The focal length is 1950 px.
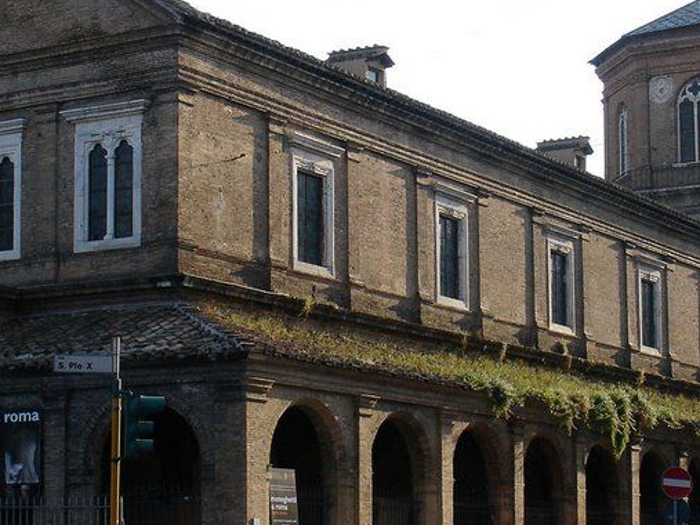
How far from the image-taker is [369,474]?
3600cm

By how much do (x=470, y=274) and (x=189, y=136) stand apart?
1060cm

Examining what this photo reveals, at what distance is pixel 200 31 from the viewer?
36505mm

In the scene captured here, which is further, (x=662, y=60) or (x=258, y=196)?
(x=662, y=60)

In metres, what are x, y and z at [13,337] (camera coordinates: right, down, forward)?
(-6.12, 1.37, 35.26)

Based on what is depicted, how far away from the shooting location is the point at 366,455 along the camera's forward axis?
35875 mm

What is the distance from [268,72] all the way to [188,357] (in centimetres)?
818

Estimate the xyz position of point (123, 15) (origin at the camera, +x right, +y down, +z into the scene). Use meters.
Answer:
(-4.30, -4.68, 36.86)

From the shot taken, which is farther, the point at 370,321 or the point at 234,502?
the point at 370,321

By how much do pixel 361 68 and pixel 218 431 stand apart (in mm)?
14016

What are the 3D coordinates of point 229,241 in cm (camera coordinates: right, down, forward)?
(-230, -41, 3719)

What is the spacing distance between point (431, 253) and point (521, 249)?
4.50m

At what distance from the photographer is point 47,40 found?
3765cm

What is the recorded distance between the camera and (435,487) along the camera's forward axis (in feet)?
125

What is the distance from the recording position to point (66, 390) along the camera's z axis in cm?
3330

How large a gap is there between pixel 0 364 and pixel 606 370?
67.5ft

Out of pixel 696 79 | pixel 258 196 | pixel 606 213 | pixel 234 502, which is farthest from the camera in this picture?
pixel 696 79

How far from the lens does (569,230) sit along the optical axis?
49.5 m

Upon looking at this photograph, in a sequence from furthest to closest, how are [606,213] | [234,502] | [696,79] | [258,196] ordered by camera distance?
[696,79], [606,213], [258,196], [234,502]

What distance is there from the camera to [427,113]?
43.2 meters

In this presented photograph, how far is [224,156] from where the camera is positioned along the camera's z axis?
122ft

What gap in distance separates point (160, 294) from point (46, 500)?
4.64 metres
